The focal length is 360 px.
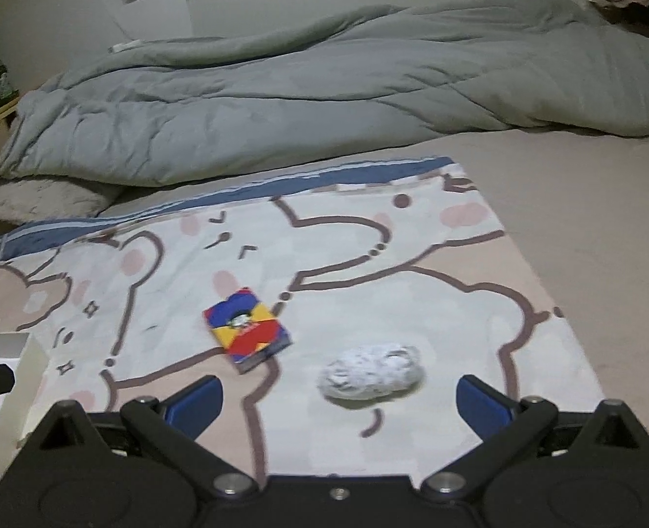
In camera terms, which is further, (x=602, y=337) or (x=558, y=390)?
(x=602, y=337)

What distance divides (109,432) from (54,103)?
855mm

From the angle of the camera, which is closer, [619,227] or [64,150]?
[619,227]

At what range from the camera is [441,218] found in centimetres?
44.7

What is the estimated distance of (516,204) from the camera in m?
0.471

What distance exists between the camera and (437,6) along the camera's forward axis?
779 mm

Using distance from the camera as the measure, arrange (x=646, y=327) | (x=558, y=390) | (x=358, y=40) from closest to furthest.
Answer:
(x=558, y=390) < (x=646, y=327) < (x=358, y=40)

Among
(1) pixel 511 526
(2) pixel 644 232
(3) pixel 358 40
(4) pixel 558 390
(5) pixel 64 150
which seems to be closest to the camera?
(1) pixel 511 526

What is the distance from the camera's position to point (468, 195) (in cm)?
45.6

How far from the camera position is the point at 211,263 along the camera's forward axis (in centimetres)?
44.4

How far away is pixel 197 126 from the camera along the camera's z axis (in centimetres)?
65.5

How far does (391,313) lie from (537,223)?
0.843ft

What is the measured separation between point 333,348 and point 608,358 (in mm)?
270

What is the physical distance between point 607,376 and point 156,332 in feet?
1.532

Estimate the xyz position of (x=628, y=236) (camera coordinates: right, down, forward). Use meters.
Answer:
(0.424, -0.047, 0.381)

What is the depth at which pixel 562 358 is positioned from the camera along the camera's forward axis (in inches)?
10.28

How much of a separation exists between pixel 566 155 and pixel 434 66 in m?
0.308

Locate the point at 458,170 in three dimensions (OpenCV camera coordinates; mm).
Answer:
(193, -139, 497)

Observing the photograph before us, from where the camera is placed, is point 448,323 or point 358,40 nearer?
point 448,323

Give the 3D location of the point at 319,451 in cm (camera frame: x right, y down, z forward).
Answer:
(-0.5, 14.3, 25.4)

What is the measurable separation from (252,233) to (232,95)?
38.5 centimetres

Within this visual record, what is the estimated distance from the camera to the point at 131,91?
693 millimetres

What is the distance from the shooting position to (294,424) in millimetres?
275
